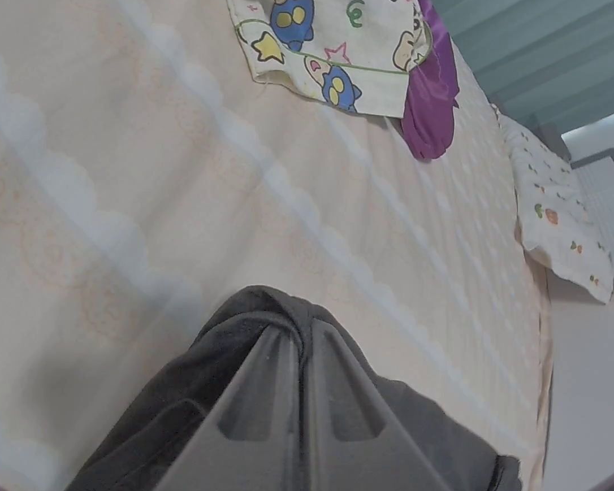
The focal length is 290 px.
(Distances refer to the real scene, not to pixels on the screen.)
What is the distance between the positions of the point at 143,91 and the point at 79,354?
0.104m

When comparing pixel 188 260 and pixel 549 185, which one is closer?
pixel 188 260

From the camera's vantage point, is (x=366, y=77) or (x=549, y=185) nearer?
(x=366, y=77)

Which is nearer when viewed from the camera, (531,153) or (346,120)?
(346,120)

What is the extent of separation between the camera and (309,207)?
0.163 meters

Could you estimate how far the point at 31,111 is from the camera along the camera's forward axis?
72 millimetres

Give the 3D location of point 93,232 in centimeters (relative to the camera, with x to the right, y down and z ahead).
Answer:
(-7.3, -0.1, 8.8)

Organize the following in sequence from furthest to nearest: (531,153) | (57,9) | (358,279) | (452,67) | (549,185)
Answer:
(531,153) > (549,185) > (452,67) > (358,279) > (57,9)

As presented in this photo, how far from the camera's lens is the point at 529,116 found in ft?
4.039

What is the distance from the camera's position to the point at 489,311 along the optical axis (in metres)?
0.366

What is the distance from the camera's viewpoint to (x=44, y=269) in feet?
0.248

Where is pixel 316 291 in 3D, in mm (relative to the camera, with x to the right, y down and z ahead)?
(5, 24, 157)

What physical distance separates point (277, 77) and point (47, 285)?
6.04 inches

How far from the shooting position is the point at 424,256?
25.0cm

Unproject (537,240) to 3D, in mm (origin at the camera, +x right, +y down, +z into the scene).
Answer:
(553, 15, 605)

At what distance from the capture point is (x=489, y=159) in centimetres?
60.2

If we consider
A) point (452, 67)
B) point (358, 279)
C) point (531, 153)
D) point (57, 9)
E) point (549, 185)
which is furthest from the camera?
point (531, 153)

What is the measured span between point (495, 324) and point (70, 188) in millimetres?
474

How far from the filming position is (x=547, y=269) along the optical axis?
2.752ft

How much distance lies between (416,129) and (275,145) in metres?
0.175

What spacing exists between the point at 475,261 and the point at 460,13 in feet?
4.358

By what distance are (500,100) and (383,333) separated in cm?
161.6

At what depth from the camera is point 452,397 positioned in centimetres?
24.8
